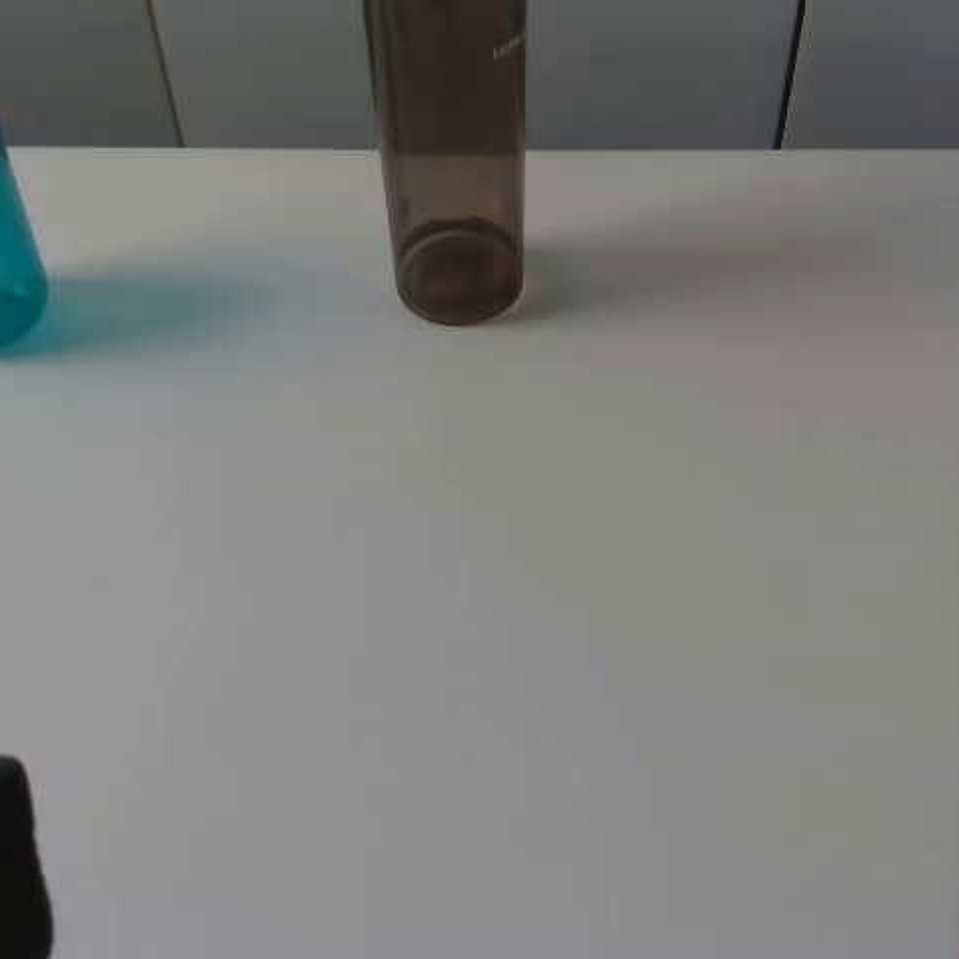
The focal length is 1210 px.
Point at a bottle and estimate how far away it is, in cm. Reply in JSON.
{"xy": [450, 172], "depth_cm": 44.9}
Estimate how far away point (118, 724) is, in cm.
35.9
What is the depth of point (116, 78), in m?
0.722
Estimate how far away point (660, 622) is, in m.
0.380
